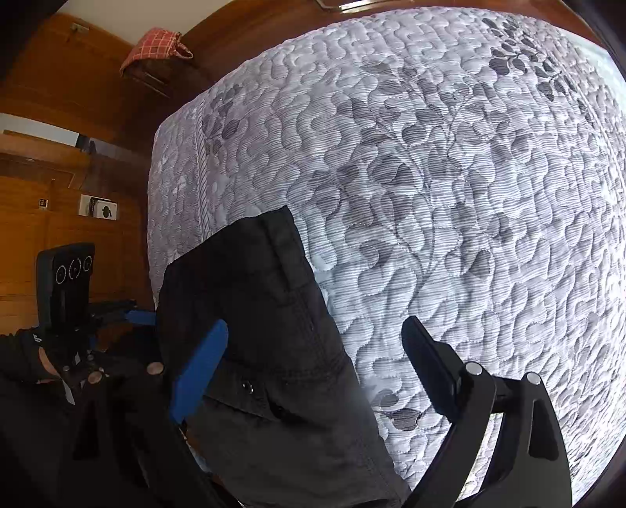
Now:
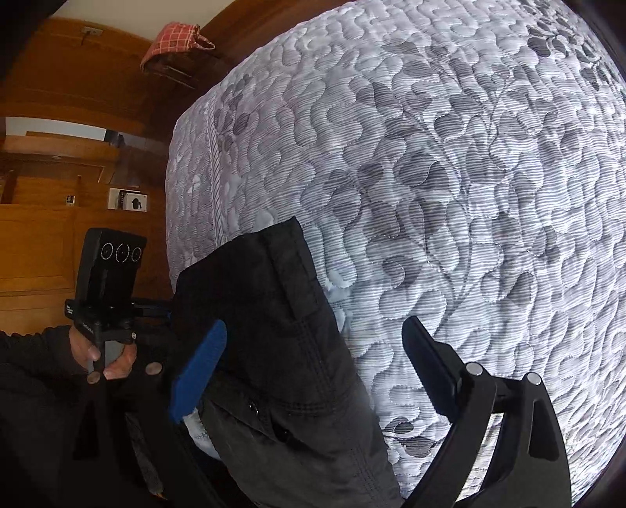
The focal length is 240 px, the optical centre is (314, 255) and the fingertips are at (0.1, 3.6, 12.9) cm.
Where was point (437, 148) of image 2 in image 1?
[404, 152]
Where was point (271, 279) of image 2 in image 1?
[268, 256]
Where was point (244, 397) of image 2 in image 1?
[237, 378]
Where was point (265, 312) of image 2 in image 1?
[261, 287]
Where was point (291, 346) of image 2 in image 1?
[286, 315]
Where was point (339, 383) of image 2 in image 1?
[330, 350]
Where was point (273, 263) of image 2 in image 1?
[271, 240]
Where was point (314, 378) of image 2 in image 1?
[307, 344]
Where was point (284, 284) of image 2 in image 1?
[280, 258]
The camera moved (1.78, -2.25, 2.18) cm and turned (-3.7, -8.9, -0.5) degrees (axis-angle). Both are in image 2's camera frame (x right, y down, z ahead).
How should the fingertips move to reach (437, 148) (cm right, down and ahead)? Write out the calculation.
Same point in image 1: (404, 152)
Lens distortion: too large to triangulate
Estimated depth ≈ 12.9 cm
Right of the camera ≈ 7.9 cm
Down from the camera ≈ -6.9 cm
From the fingertips = (right, down, depth) - fingertips = (7.9, -6.9, 12.9) - (0.1, 3.6, 12.9) = (7.8, -10.5, 0.0) cm
Would the fingertips close on that exact spot? no
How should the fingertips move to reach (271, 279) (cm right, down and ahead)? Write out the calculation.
Same point in image 1: (268, 256)
Lens distortion: small
Without the rotation = (268, 256) rotated by (3.7, 8.9, 0.5) degrees = (306, 240)
Parallax in y = 240 - 279 = -39 px
Pixels from centre = 240 - 255 = -15 px
Depth = (focal length · move down - pixels from centre · move ahead) / parallax = (240 · (-2.25) - (-15) · 2.18) / (-39) = (-540 - (-32.7)) / (-39) = -507.3 / (-39) = 13.0 cm
Right of the camera = (x - centre x) · depth / focal length = (271 - 314) · 13.0 / 240 = -2.3 cm
Down from the camera = (y - centre y) · depth / focal length = (279 - 255) · 13.0 / 240 = 1.3 cm
From the fingertips = (right, down, depth) - fingertips = (-2.3, 1.3, 13.0) - (0.1, 3.6, 12.9) = (-2.4, -2.3, 0.1) cm
Would the fingertips close on that exact spot? no
